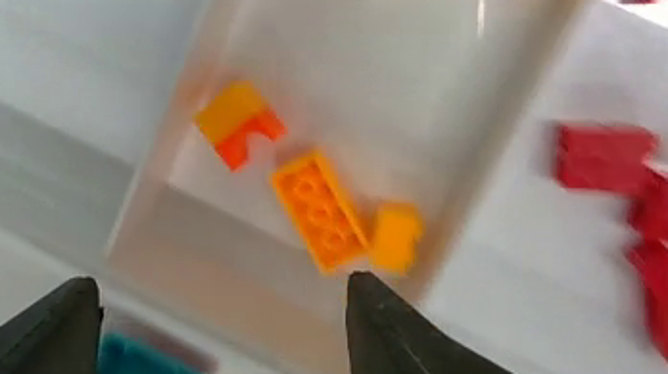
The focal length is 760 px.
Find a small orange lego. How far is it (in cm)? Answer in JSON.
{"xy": [311, 196], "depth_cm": 20.8}
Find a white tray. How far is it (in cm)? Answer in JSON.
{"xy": [43, 52], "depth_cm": 22.7}
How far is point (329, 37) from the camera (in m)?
0.209
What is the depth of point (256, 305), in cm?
21.6
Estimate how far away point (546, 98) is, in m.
0.200
